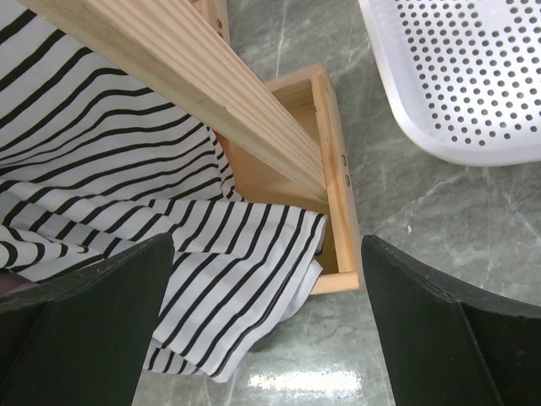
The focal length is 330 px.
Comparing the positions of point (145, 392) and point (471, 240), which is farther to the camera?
point (145, 392)

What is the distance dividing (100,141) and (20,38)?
0.105 m

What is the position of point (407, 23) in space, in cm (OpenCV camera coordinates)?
(15.1, -20.6, 38.1)

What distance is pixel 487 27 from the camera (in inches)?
13.39

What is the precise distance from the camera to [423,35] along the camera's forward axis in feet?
1.201

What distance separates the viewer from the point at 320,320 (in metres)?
0.352

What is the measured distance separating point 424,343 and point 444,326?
0.013 meters

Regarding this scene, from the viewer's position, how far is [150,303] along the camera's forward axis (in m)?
0.125

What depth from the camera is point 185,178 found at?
13.65 inches

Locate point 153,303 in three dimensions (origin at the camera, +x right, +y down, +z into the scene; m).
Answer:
(-0.048, 0.039, 0.128)

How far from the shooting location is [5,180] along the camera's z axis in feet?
0.803

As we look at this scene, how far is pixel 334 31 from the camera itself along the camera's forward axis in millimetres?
417

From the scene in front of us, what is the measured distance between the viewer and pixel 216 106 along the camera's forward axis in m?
0.159

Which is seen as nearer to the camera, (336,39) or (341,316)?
(341,316)

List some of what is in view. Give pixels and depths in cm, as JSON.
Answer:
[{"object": "striped garment", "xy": [127, 169], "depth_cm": 31.0}, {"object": "white basket", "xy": [473, 76], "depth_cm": 33.5}]

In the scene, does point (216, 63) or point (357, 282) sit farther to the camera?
point (357, 282)

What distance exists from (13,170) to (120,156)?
79mm

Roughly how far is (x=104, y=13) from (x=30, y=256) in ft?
0.589
